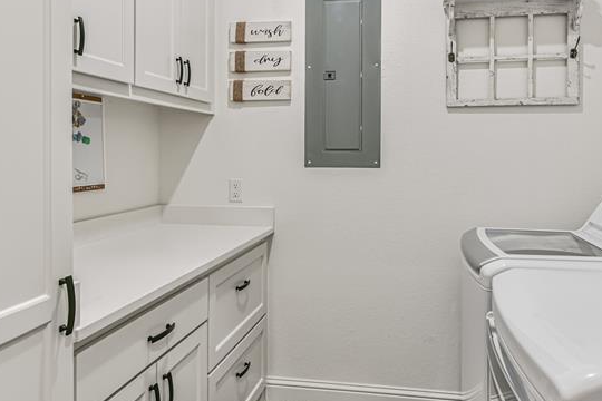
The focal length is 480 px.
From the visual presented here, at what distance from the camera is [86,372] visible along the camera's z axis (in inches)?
46.2

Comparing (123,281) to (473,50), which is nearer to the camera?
(123,281)

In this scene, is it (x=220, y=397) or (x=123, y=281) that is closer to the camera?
(x=123, y=281)

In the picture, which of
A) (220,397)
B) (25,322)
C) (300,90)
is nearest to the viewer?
(25,322)

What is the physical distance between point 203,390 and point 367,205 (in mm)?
990

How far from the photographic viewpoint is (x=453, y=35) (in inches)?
77.5

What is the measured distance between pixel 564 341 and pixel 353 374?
1.63 meters

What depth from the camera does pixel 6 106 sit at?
2.92 feet

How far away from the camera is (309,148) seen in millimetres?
2233

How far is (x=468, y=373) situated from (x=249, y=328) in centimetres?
93

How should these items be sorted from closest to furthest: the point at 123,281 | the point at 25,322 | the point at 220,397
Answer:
the point at 25,322 < the point at 123,281 < the point at 220,397

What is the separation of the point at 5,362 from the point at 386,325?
5.36ft

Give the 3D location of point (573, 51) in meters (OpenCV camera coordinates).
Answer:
(1.14, -0.62, 1.86)

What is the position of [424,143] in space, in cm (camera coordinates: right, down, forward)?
(56, -26, 211)

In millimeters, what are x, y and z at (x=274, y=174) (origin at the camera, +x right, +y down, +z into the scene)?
(-112, -136, 2300)

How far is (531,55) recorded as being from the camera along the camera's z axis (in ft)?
6.25

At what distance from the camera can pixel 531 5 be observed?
1.87 meters

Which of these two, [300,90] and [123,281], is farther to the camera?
[300,90]

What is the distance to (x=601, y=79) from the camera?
1.88 meters

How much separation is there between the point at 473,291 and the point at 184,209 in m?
1.43

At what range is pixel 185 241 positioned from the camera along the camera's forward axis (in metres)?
2.04

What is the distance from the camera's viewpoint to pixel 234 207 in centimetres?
236

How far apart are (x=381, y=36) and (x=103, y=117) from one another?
1240 mm
